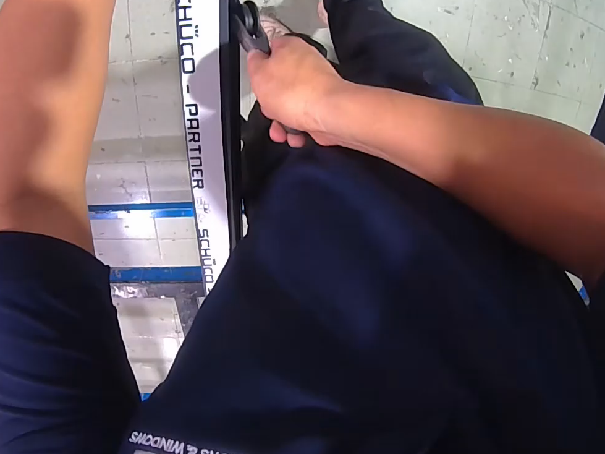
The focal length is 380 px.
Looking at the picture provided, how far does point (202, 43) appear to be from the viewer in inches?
13.91

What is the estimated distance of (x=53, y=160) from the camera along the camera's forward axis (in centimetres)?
18.5

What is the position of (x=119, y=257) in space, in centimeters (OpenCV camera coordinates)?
(-87.3, 15.2, 166.7)

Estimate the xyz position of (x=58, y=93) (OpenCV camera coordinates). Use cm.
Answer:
(-13.3, -7.4, 16.9)

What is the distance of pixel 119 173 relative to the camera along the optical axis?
1.39 metres

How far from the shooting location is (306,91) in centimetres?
27.9

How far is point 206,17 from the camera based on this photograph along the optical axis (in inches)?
13.32

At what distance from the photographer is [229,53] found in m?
0.37

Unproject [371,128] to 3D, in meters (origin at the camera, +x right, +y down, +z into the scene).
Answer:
(0.050, -0.069, 0.262)

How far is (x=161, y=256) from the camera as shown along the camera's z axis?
1.72 metres

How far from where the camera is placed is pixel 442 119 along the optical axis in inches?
9.34

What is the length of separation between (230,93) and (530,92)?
159.6 centimetres

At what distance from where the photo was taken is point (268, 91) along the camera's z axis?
29.4 cm

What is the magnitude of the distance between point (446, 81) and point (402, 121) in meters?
0.29

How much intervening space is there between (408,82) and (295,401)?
0.44 m
